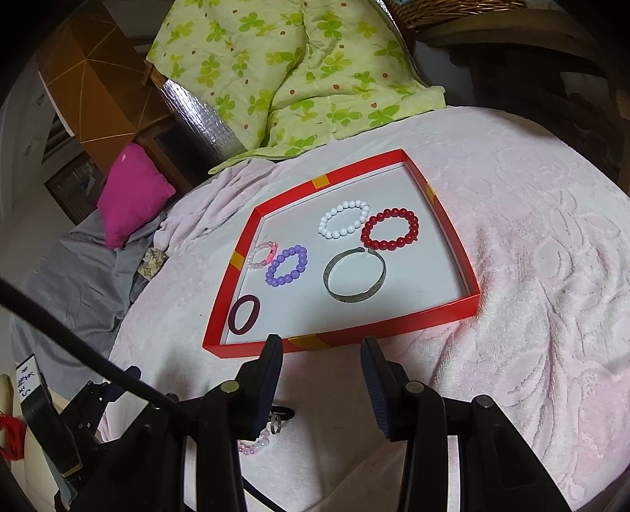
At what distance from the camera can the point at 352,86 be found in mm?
583

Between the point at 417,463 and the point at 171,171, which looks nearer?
the point at 417,463

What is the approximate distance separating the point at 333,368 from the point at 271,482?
11.9 centimetres

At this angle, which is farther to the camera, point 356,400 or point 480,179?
point 480,179

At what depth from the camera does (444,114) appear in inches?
16.76

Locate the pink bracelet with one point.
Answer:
(254, 443)

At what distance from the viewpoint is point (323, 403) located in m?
0.176

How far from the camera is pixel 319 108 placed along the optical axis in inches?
25.52

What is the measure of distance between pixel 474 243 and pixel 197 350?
36.1cm

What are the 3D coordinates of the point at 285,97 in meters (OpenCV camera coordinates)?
(-0.120, -0.632, 0.668)

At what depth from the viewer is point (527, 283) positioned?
14.8cm

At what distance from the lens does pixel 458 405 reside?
0.069 m

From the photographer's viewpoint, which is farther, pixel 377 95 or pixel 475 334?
pixel 377 95

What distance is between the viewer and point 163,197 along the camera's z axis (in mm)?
733

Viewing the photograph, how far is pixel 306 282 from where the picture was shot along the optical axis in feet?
0.854

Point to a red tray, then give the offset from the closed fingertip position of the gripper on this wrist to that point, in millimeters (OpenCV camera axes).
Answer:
(347, 333), offset (20, 5, 49)

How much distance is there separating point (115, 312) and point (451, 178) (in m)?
0.956

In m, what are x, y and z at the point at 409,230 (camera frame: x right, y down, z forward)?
(0.094, -0.049, 0.239)

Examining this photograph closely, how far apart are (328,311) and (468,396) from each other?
0.469 feet
